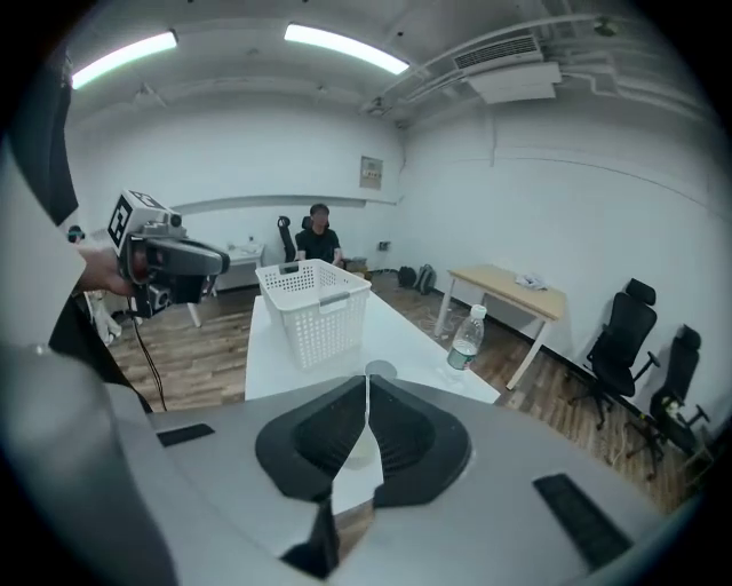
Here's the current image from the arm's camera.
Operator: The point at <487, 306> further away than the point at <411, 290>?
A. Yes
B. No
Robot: B
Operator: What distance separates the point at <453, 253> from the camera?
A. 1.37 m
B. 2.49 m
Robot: B
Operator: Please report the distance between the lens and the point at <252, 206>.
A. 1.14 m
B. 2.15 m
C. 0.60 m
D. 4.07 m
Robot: B
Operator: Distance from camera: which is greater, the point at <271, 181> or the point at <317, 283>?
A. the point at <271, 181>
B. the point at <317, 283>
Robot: A
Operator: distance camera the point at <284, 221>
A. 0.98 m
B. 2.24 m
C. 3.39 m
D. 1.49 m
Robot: B
